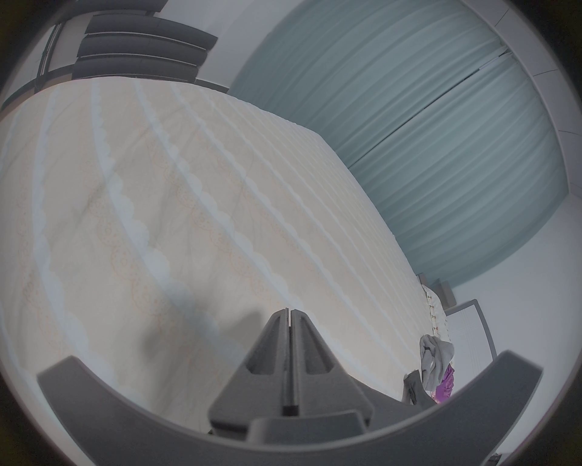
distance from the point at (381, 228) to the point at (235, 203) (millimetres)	790
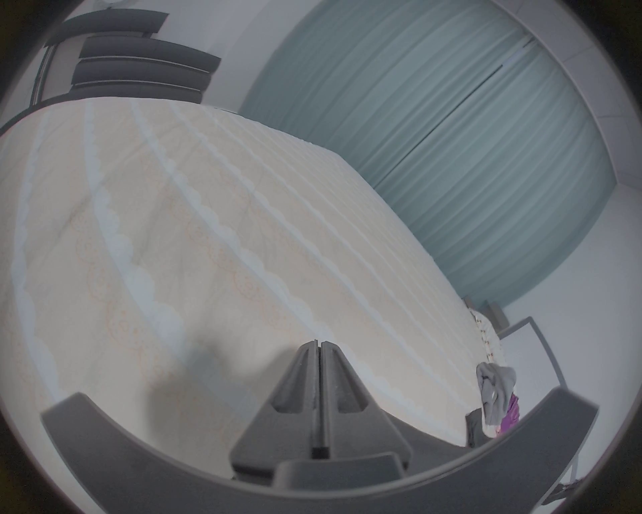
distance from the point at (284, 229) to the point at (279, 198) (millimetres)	57
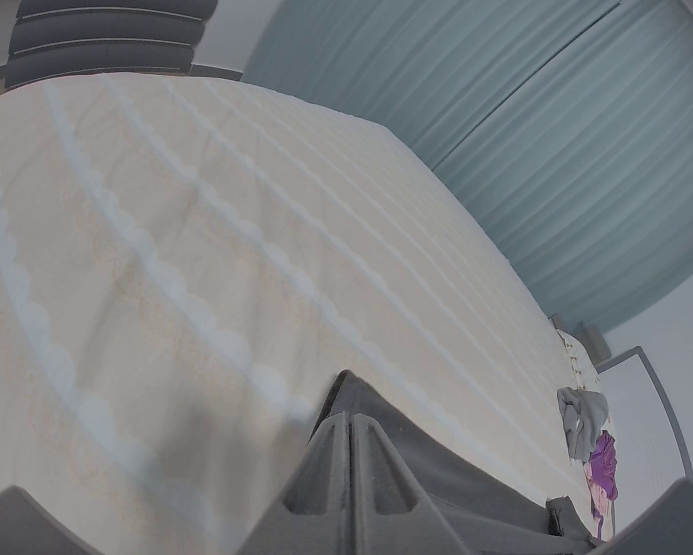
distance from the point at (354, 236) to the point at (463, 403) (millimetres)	223
